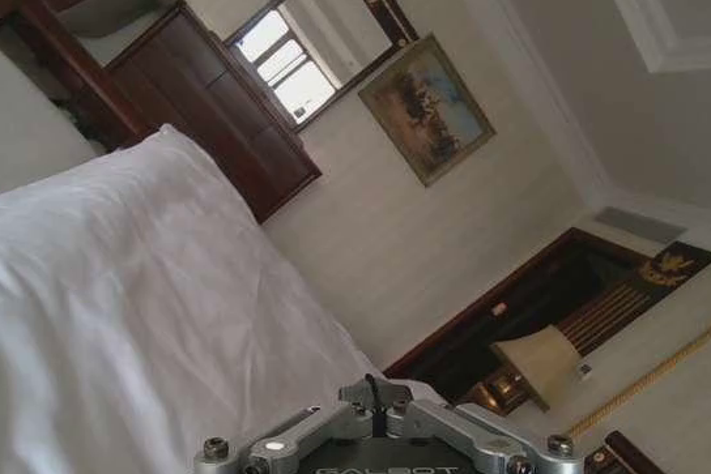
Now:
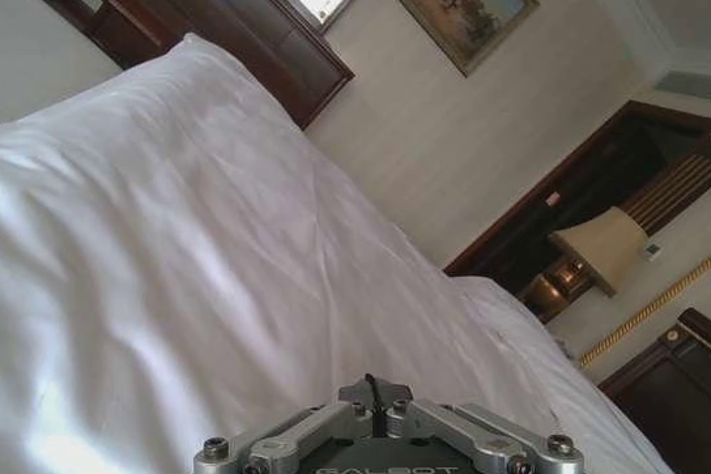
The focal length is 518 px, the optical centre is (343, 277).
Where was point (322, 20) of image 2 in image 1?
[298, 120]
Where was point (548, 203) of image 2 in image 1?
[494, 312]
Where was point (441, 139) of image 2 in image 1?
[398, 240]
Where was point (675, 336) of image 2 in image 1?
[601, 457]
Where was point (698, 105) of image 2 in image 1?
[630, 240]
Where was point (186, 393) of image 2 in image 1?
out of view
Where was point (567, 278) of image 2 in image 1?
[505, 389]
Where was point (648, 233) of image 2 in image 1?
[582, 353]
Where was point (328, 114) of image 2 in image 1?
[294, 204]
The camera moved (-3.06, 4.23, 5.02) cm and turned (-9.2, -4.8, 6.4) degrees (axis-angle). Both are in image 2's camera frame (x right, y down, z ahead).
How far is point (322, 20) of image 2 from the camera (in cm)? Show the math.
In image 1: (298, 120)
Lens distortion: small
With the camera's turn undone = (298, 120) rotated by (9.2, 4.8, -6.4) degrees = (317, 29)
Disparity in y = 29 - 20 = 9 px, too small to triangulate
Estimated depth ≈ 305.5 cm
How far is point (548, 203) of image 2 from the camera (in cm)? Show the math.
In image 1: (494, 312)
Lens distortion: small
With the camera's turn undone = (494, 312) rotated by (9.2, 4.8, -6.4) degrees = (542, 208)
Disparity in x = 542 - 548 = -6 px, too small to triangulate
Estimated depth ≈ 366.0 cm
